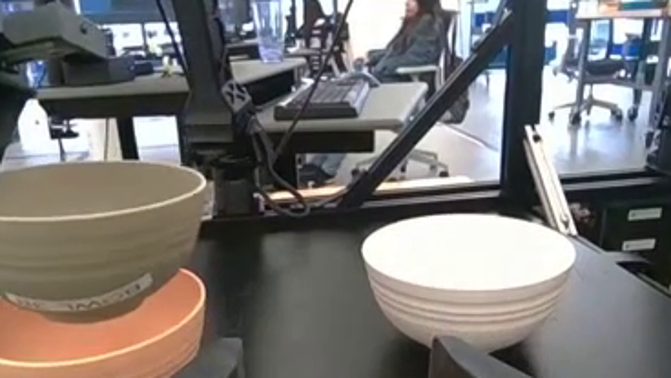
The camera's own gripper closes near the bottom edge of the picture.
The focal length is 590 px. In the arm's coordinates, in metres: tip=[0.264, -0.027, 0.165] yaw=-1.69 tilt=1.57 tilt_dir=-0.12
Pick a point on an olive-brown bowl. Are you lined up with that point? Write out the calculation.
Olive-brown bowl: pixel (70, 231)
Where the gripper would land, going straight down: below the image
Error right in the image ≈ -0.115 m
Error up in the image ≈ 0.172 m
Image right, in the arm's axes = (cos(yaw), sin(yaw)) = (cos(-1.69), sin(-1.69)) = (-0.119, -0.993)
Image up, in the arm's axes = (-sin(yaw), cos(yaw)) = (0.993, -0.119)
Move = error right · image right + error up · image up = -0.115 · (-0.119, -0.993) + 0.172 · (0.993, -0.119) = (0.184, 0.094) m
New position = tip + move = (0.264, -0.027) + (0.184, 0.094) = (0.448, 0.067) m
Distance to move = √(0.184² + 0.094²) = 0.207 m
Lined up (within 0.02 m)? 0.207 ≥ 0.02, so no
